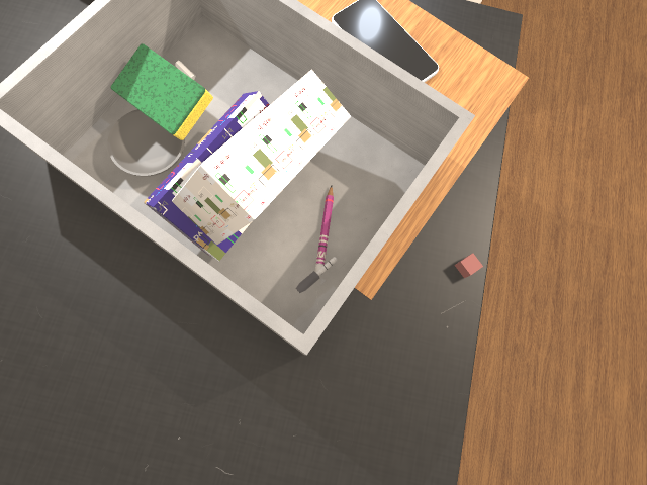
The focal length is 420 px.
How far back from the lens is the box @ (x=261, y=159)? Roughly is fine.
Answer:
15 in
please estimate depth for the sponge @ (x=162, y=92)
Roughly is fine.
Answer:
19 in
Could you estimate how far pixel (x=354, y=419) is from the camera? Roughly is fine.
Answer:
18 in
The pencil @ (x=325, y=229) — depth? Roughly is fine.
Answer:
20 in
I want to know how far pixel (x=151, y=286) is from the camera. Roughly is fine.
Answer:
19 in
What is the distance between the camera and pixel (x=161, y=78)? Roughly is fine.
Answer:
19 in
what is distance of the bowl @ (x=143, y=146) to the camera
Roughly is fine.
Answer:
21 in
